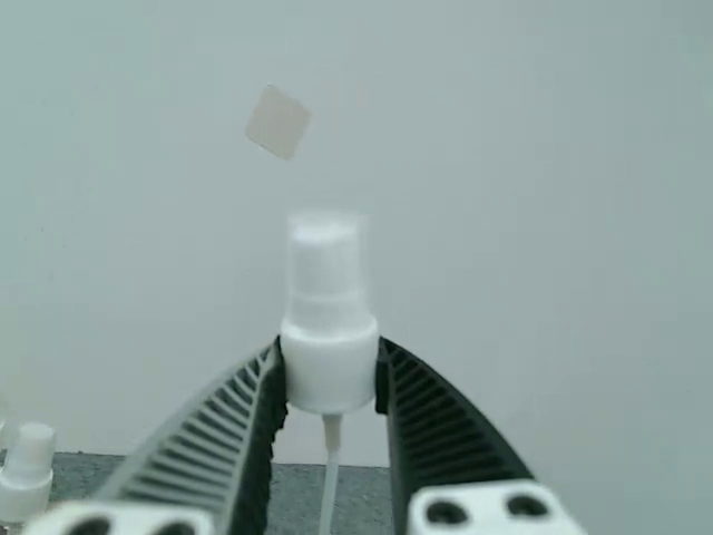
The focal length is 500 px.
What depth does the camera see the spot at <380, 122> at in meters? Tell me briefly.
Looking through the camera, the spot at <380, 122> is about 0.509 metres away.
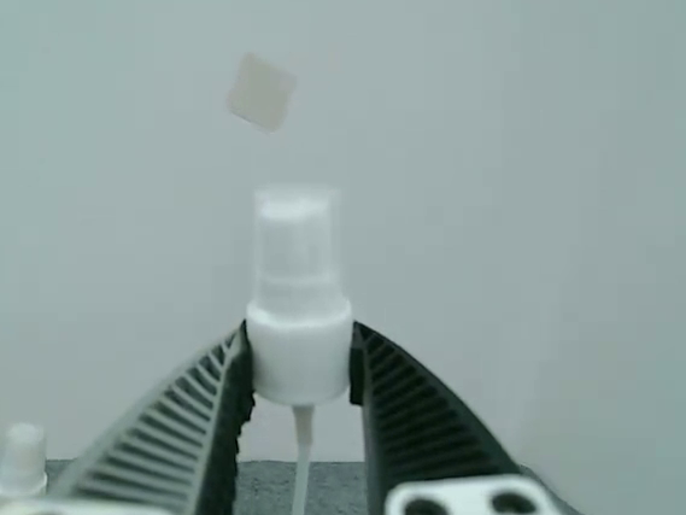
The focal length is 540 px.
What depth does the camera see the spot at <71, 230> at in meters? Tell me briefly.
Looking through the camera, the spot at <71, 230> is about 0.483 metres away.
